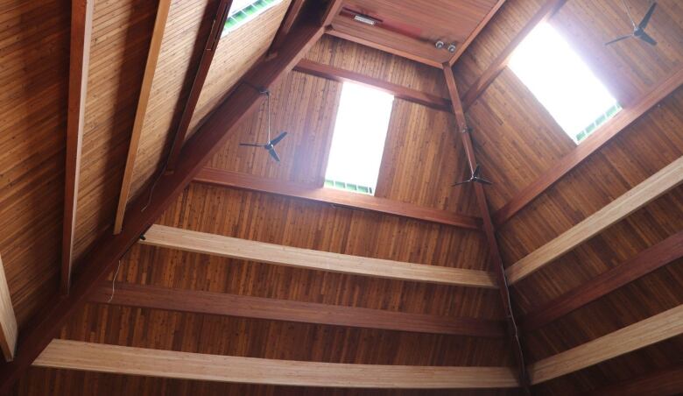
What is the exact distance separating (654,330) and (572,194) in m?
2.37

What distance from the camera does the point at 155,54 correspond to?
173 inches

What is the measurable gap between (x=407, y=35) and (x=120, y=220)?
5.39 m

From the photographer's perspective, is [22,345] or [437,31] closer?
[22,345]

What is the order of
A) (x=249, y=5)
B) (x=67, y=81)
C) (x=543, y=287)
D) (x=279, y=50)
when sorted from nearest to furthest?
(x=67, y=81), (x=249, y=5), (x=279, y=50), (x=543, y=287)

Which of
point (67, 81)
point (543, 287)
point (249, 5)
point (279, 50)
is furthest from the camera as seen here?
point (543, 287)

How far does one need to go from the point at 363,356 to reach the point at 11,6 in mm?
8575

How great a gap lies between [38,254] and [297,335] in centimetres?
504

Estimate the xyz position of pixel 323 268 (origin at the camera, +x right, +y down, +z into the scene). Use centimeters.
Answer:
(-31, 123, 927)

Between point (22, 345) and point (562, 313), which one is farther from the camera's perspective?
point (562, 313)

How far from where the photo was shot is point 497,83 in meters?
9.09

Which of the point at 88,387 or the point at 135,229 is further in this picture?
the point at 88,387

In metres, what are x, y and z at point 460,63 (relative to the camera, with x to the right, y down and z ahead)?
(2.16, -2.44, 9.66)

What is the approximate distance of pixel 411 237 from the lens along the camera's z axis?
10062mm

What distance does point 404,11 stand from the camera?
8352mm

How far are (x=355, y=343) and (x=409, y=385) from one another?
4.06 feet

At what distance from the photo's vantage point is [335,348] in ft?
32.6

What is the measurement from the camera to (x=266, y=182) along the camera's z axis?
9008 millimetres

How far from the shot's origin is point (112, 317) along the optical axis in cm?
866

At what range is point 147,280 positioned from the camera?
873 centimetres

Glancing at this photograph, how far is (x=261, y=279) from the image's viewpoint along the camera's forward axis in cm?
932

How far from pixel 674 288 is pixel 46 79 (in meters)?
8.48

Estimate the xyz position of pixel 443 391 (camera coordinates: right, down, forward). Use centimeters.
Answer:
(206, 390, 1073)
